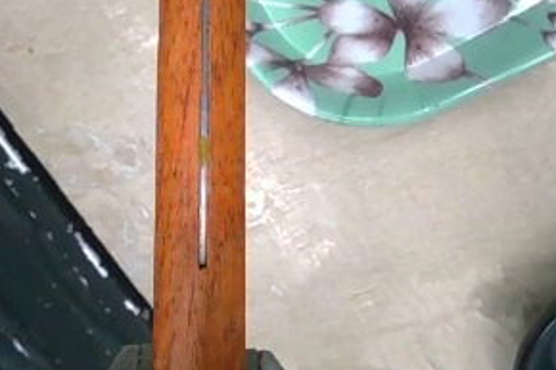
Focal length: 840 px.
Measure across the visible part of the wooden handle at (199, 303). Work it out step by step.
Physical size ≈ 1.4 cm
Opposite edges: (153, 304), (243, 303)
Size in pixels = √((243 - 153)² + (304 - 303)²) = 90 px
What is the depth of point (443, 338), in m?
0.288
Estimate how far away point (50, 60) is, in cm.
26.8
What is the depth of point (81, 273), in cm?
29.5
